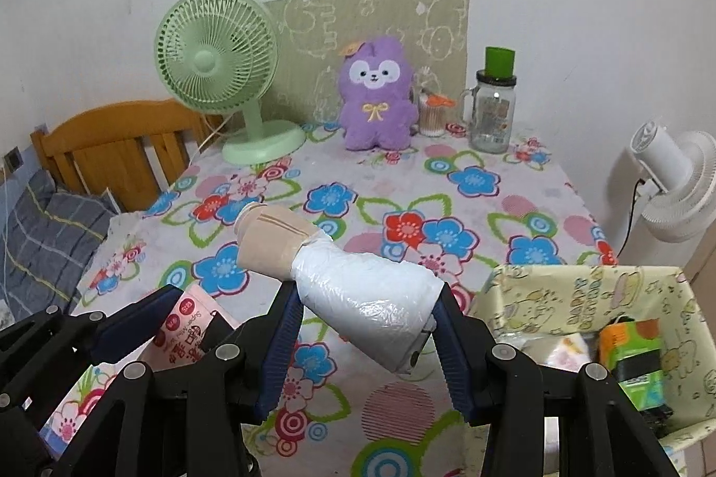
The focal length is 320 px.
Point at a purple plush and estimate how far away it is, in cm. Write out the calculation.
Location: (374, 77)
Opposite edges: (340, 93), (409, 92)
Size in the image = √((409 - 340)² + (93 - 92)²) = 69 px
Real size ≈ 12.5 cm
Distance = focal length × real size / size in the image = 320 × 12.5 / 69 = 58.0 cm
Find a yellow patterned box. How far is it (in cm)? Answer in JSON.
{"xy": [555, 299], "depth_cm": 21.1}
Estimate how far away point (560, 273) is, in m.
0.199
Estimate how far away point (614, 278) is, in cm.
19.3
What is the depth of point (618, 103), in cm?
56.5
